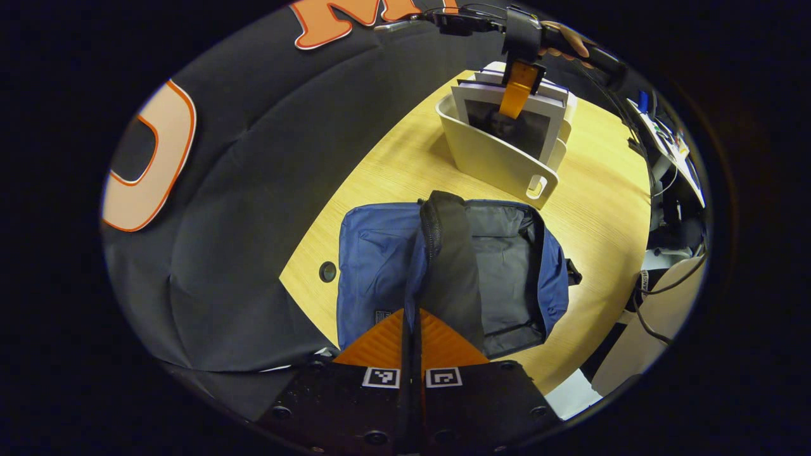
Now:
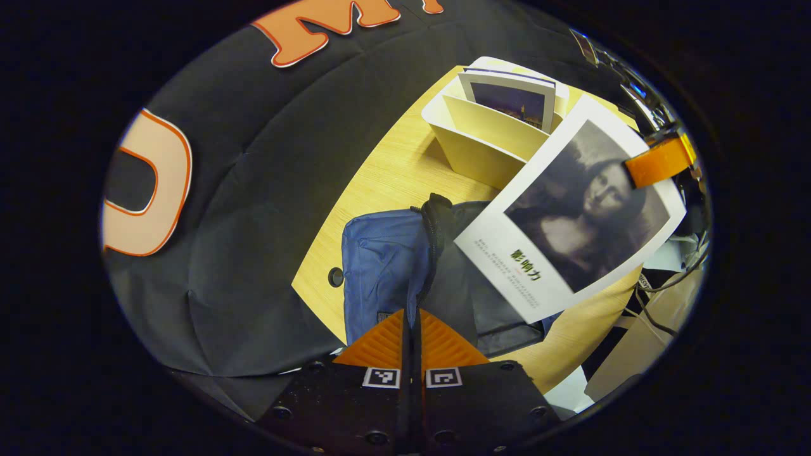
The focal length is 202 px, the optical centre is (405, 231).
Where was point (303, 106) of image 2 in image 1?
[315, 90]
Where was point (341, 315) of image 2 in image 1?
[331, 311]
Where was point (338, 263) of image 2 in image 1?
[332, 257]
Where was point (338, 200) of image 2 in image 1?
[336, 191]
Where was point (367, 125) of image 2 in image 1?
[374, 119]
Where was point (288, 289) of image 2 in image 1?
[275, 282]
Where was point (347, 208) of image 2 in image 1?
[344, 201]
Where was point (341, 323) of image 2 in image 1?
[331, 321]
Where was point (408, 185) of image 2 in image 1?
[411, 181]
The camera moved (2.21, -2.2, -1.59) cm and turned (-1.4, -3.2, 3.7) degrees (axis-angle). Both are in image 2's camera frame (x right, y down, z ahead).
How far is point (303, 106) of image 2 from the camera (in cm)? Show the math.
Match in image 1: (315, 90)
Lens distortion: too large to triangulate
Depth by eye ≈ 27.7 cm
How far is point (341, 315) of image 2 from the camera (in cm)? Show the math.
Match in image 1: (331, 311)
Lens distortion: too large to triangulate
Depth by eye ≈ 45.4 cm
